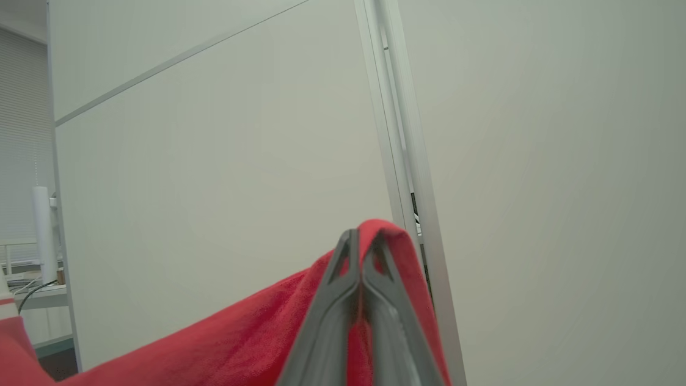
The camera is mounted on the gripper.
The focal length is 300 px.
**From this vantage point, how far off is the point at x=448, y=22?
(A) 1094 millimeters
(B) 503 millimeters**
B

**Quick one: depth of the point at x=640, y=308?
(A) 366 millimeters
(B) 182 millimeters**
A

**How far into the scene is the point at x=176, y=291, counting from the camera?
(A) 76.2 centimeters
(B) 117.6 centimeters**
A

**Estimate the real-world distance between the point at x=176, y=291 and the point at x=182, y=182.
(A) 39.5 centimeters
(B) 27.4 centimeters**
B

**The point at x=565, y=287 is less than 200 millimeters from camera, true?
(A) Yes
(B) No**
B

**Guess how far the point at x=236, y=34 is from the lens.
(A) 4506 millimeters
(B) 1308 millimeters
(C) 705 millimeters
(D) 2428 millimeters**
C

